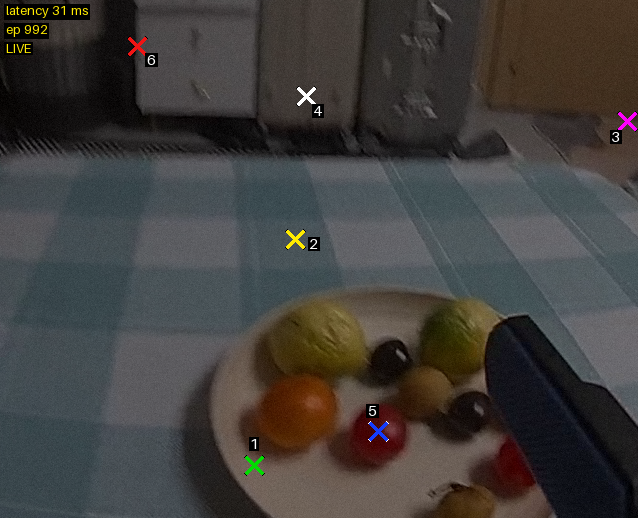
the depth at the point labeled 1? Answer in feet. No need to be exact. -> 1
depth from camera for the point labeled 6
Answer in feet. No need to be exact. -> 5
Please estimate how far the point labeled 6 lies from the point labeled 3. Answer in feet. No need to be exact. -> 6
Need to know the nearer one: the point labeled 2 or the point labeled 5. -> point labeled 5
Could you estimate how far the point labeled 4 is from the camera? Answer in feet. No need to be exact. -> 5
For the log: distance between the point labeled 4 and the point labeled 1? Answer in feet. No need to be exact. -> 5
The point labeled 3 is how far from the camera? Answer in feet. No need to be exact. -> 7
